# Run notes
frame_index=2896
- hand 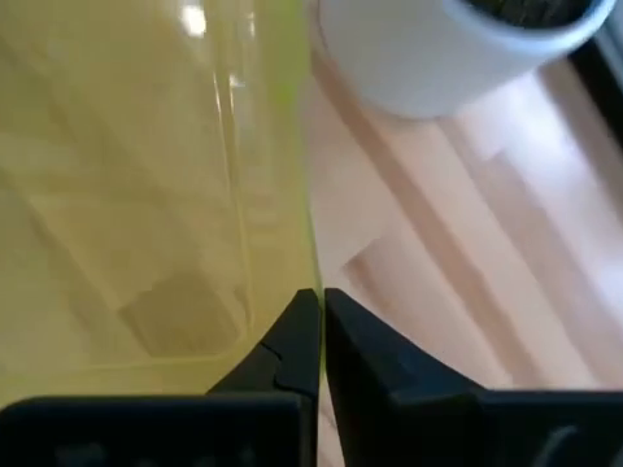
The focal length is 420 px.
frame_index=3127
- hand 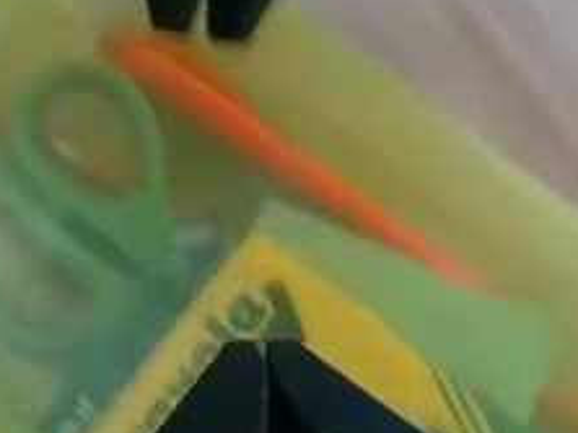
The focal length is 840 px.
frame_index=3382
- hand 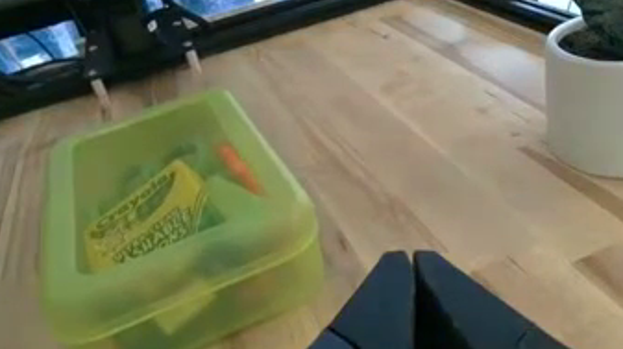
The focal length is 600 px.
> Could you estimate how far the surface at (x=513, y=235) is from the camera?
Roughly 324 mm.
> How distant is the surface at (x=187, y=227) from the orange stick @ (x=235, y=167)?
Roughly 56 mm.
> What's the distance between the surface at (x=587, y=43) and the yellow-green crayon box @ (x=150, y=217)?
Roughly 280 mm.
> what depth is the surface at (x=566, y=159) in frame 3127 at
Roughly 259 mm.
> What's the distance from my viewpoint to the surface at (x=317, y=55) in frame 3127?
Roughly 272 mm.
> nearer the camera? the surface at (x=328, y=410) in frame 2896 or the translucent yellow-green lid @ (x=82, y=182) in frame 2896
The translucent yellow-green lid @ (x=82, y=182) in frame 2896.
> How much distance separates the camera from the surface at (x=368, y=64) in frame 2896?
Roughly 189 mm.
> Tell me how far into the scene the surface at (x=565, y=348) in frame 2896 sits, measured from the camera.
Roughly 241 mm.
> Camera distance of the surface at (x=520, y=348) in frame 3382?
Roughly 66 mm.
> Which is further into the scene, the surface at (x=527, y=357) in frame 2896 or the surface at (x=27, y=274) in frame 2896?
The surface at (x=527, y=357) in frame 2896.
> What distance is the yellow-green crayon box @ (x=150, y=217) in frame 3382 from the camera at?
Roughly 326 mm.
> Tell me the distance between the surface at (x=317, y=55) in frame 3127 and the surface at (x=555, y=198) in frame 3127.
Roughly 85 mm.
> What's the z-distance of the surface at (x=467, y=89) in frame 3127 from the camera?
Roughly 269 mm.
